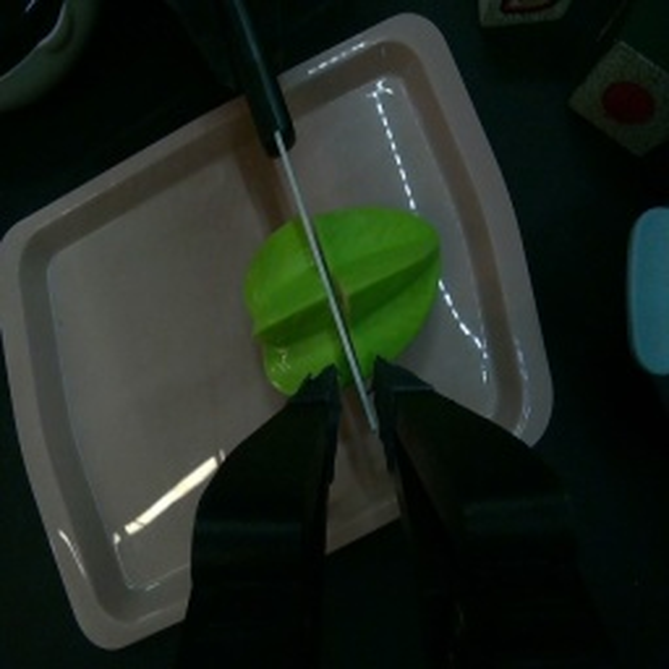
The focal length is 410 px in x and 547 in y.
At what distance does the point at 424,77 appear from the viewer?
188 mm

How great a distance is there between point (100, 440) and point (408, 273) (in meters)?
0.151

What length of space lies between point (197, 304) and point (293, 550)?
5.53 inches

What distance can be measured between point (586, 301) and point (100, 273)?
0.227 m

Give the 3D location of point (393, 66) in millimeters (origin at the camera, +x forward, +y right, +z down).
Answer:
(196, 27, -95)

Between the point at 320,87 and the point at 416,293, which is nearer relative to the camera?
the point at 416,293

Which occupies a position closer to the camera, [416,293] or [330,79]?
[416,293]

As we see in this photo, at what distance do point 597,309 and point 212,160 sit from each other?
0.607 feet

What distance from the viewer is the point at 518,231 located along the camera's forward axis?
175 millimetres

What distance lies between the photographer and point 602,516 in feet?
0.567

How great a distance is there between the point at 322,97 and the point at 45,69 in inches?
4.99

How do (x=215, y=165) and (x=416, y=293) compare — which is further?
(x=215, y=165)

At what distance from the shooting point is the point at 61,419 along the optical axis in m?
0.185

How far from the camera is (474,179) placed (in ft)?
0.587

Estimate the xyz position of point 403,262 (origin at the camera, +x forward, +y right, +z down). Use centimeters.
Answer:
(15.2, 2.5, -1.9)

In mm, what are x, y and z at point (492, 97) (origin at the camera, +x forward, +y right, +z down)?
(195, 75, -84)

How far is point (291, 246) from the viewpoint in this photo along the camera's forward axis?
0.155 meters

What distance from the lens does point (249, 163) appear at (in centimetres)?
19.8

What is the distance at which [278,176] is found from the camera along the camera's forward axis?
0.196m

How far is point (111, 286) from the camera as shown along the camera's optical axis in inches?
7.72

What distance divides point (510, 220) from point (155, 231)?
0.164 metres
